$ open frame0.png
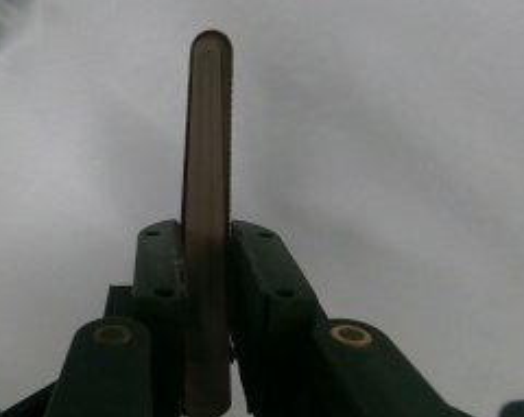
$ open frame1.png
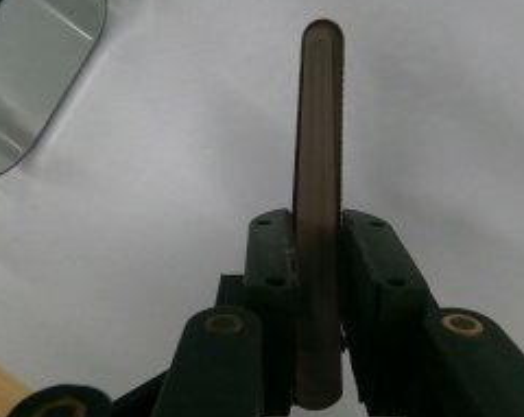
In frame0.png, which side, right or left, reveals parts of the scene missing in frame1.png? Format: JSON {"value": "right"}
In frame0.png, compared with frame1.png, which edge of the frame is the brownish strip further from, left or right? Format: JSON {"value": "right"}
